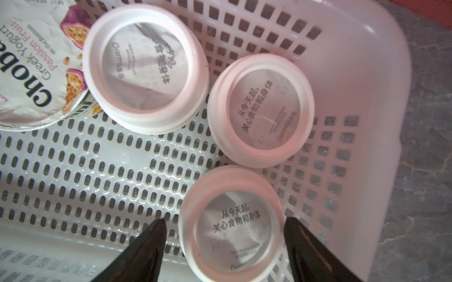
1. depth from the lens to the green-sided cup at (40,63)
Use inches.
4.2
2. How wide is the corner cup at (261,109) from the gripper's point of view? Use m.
0.069
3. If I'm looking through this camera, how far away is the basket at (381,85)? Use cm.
9.0
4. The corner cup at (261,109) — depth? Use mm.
106
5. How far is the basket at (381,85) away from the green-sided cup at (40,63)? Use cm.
21.4
